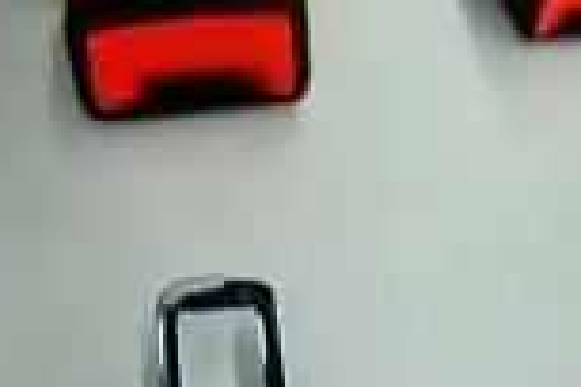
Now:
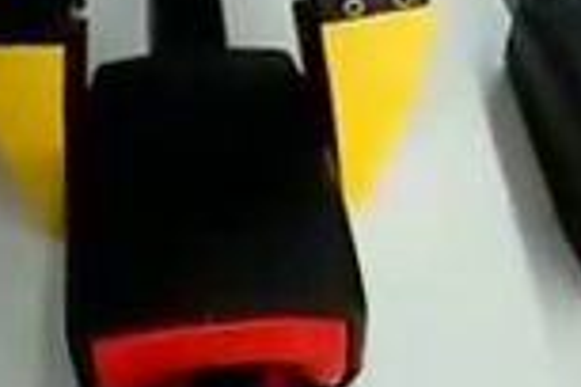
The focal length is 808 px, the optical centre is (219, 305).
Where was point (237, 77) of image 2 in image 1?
out of view
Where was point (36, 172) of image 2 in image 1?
out of view
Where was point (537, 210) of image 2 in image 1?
out of view
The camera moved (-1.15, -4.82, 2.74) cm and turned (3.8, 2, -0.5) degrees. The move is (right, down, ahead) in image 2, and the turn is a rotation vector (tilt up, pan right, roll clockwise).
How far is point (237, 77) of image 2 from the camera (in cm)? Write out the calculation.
In image 1: out of view, so can't triangulate
Estimated depth ≈ 15.6 cm
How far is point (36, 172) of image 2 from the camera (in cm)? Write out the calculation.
In image 1: out of view, so can't triangulate
Estimated depth ≈ 15.2 cm
